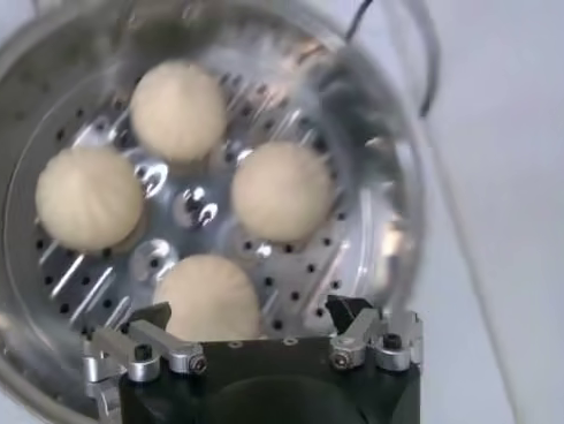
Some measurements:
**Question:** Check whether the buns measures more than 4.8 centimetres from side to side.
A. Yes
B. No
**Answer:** A

